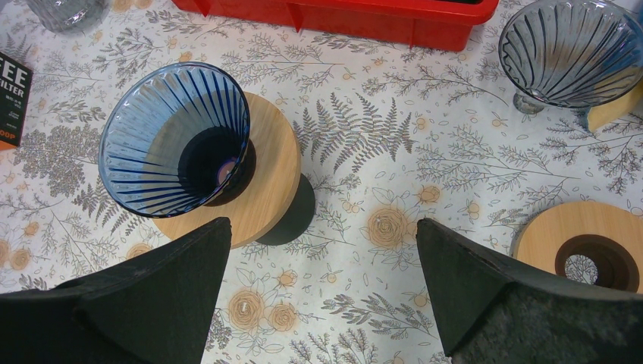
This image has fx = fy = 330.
- the round wooden collar at pixel (255,210) lateral displacement (millimetres; count left as positive): +45
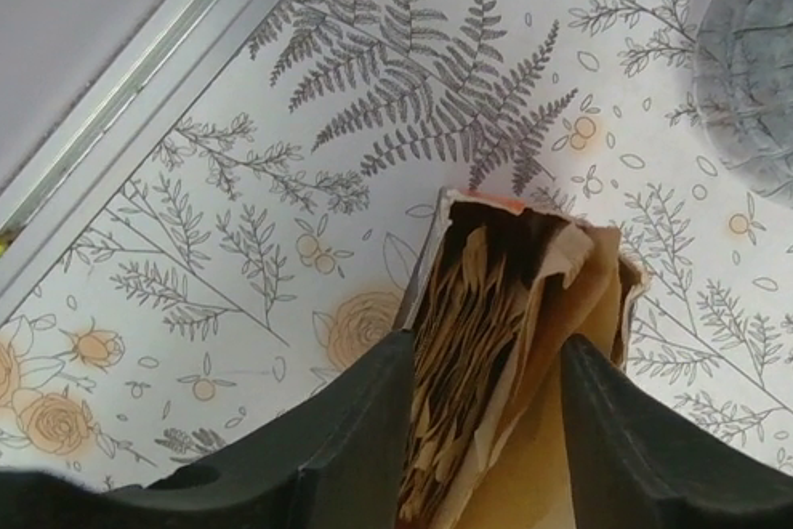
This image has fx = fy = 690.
- the brown paper coffee filter at pixel (526,483) lateral displacement (millimetres; use signs: + is left): -9
